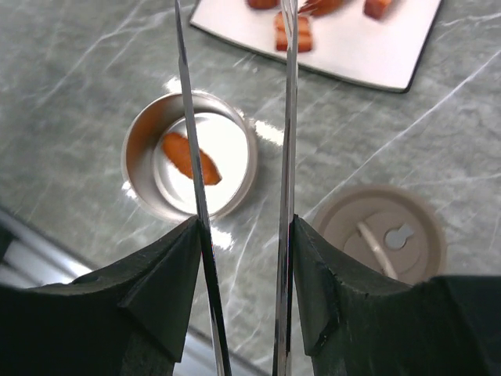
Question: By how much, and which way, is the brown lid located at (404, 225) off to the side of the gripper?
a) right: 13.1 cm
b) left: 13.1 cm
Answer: a)

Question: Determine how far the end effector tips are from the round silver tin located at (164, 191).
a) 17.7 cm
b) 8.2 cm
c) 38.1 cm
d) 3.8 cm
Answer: a)

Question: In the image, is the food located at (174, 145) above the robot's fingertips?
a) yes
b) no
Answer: a)

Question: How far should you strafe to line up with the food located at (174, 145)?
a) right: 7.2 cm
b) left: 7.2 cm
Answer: b)

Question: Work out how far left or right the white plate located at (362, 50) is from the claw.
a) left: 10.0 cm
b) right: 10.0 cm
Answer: b)

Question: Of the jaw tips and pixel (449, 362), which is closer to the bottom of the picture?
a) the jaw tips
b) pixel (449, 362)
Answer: b)

